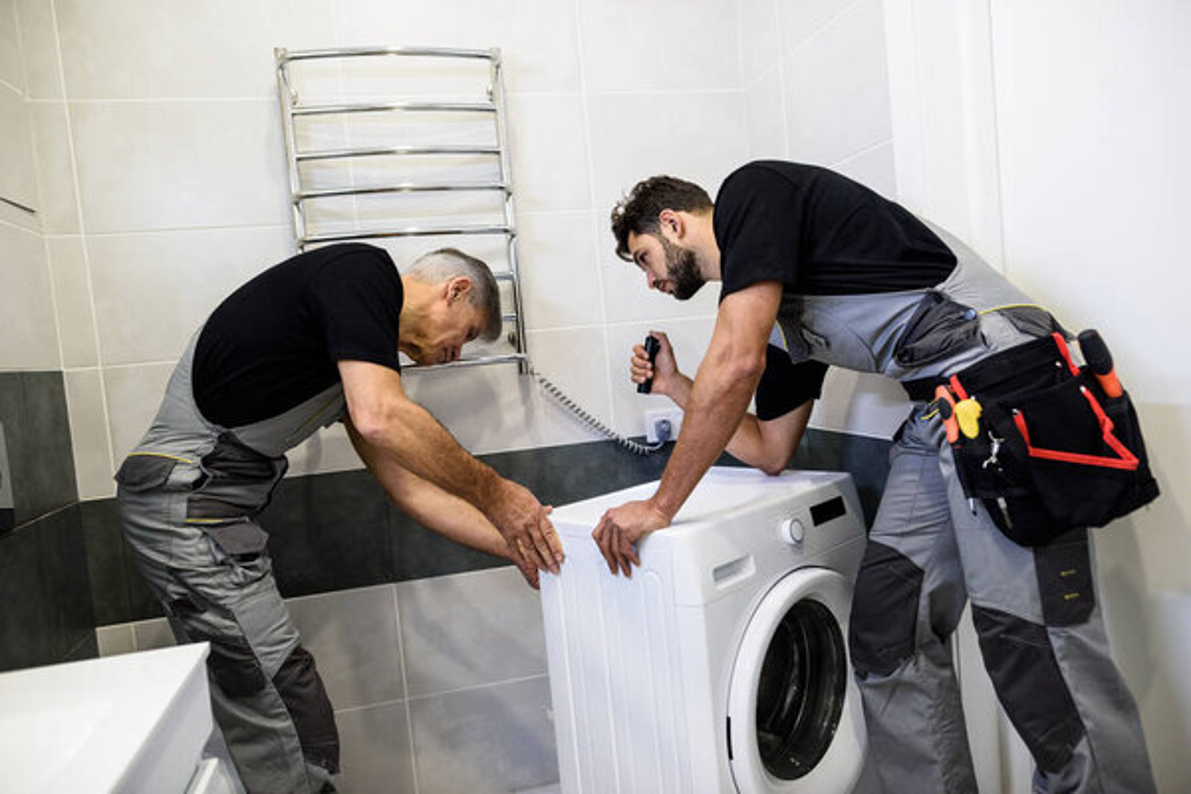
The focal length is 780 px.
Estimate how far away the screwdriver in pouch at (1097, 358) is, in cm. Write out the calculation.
Edges: (1087, 329), (1111, 397)
Real size ~ 11.4 cm
Size in pixels = sqrt((1111 - 1087)**2 + (397 - 329)**2) = 72 px
Distance from the camera = focal length * real size / size in pixels = 780 * 11.4 / 72 = 123.5 cm
